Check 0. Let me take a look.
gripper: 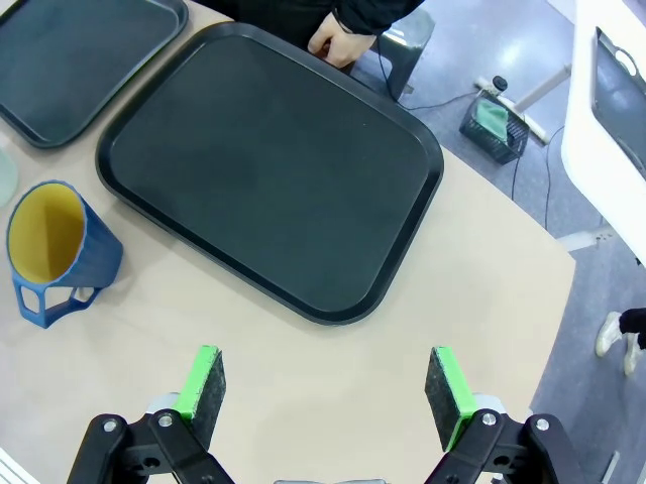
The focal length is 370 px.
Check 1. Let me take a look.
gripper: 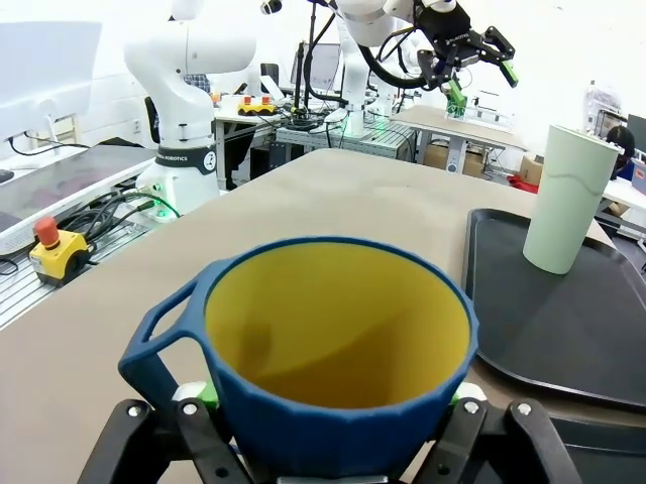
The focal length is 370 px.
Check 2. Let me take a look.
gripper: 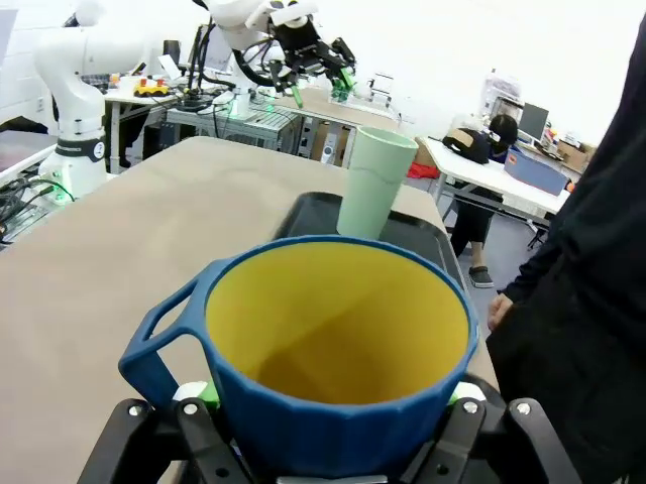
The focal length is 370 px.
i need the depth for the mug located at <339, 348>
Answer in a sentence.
Seen from the camera, the mug located at <339, 348> lies at a depth of 13.6 centimeters.
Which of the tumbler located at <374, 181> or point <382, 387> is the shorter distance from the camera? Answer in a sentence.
Of the tumbler located at <374, 181> and point <382, 387>, nearest the camera position is point <382, 387>.
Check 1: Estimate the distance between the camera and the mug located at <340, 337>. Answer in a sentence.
The camera is separated from the mug located at <340, 337> by 13.3 centimeters.
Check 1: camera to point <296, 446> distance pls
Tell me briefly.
Point <296, 446> has a depth from the camera of 7.1 centimeters.
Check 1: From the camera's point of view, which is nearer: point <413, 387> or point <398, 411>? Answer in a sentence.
Looking at point <413, 387> and point <398, 411>, what sits nearer the lens is point <398, 411>.
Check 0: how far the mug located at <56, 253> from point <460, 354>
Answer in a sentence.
As the crow flies, the mug located at <56, 253> to point <460, 354> is 43.2 centimeters.
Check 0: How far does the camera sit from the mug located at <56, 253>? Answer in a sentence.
The camera's distance to the mug located at <56, 253> comes out to 27.2 centimeters.
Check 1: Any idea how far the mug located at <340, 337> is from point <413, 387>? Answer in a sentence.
The actual distance between the mug located at <340, 337> and point <413, 387> is close to 3.3 centimeters.
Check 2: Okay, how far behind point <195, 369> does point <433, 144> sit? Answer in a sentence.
The distance from the camera to point <433, 144> exceeds that to point <195, 369> by 123.9 centimeters.
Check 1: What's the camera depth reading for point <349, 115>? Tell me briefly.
Measured from the camera, point <349, 115> is 155.4 centimeters away.
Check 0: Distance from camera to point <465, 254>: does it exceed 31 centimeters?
yep
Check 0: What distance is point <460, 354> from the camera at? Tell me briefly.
In camera coordinates, point <460, 354> has a depth of 38.5 centimeters.
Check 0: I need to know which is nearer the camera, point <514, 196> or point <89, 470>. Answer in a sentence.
Comparing point <514, 196> and point <89, 470>, the smaller distance from the camera belongs to point <89, 470>.
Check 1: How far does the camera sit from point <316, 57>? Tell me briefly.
In camera coordinates, point <316, 57> has a depth of 202.6 centimeters.
